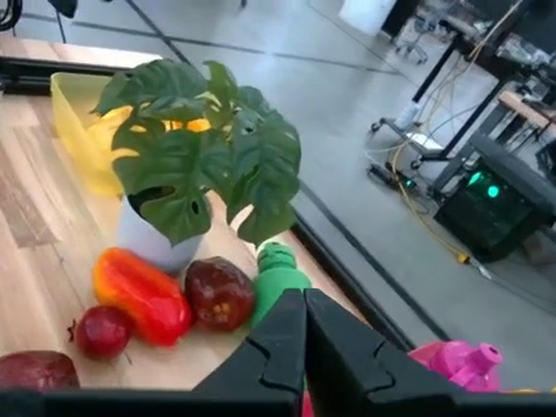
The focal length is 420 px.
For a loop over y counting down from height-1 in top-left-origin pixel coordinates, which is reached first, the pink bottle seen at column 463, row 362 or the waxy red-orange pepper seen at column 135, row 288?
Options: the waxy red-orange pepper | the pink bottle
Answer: the pink bottle
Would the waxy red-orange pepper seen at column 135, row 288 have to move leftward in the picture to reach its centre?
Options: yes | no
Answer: no
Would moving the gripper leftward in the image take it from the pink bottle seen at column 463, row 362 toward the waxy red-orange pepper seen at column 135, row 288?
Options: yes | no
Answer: yes
